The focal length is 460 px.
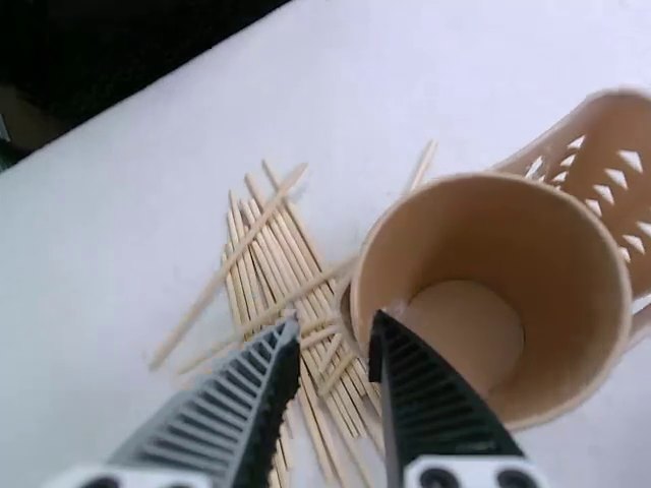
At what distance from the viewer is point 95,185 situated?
36.0 centimetres

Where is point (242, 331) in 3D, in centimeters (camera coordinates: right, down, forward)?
(-5.1, 6.4, 32.0)

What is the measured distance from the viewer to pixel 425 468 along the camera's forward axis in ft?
0.254

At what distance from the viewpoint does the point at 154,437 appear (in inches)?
3.47

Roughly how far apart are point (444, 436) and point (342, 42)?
325mm

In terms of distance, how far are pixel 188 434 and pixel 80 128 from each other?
349 mm

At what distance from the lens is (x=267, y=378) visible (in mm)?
110

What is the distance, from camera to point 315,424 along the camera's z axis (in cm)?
30.3

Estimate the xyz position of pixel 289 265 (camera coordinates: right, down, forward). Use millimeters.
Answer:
(-19, 18, 327)

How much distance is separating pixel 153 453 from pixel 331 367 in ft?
0.758

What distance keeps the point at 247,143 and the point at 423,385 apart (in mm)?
278

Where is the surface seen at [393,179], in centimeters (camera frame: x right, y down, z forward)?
(5.5, -4.3, 32.8)

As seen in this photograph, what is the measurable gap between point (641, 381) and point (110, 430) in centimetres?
34.7

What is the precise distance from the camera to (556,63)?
1.068 ft

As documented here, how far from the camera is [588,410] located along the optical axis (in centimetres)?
28.1

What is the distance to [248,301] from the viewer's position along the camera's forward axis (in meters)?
0.326

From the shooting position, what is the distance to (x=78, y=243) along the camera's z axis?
0.353m

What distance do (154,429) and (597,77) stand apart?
1.162 ft
